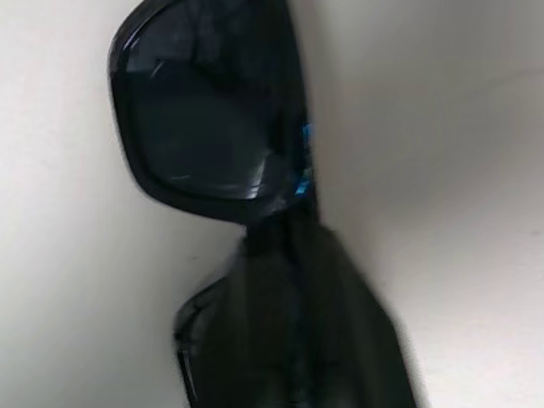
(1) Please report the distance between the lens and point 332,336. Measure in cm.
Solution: Looks like 9.1 centimetres.
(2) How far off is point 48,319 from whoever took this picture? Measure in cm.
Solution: 16.2 centimetres or so.
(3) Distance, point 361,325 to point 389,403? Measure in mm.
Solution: It's about 16 millimetres.
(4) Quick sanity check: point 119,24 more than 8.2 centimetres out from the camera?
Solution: Yep.
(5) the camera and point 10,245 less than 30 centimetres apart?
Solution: Yep.
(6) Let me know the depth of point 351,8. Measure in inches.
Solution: Maybe 6.0 inches.
